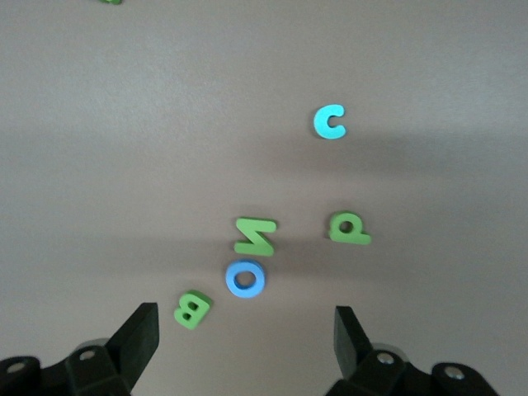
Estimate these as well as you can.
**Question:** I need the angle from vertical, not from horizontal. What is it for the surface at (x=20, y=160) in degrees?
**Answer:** 90

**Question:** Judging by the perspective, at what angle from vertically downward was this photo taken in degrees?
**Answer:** 13

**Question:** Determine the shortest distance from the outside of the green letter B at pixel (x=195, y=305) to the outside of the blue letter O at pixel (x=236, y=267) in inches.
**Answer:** 0.9

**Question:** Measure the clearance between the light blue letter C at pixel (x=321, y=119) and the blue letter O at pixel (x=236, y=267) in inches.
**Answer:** 4.4

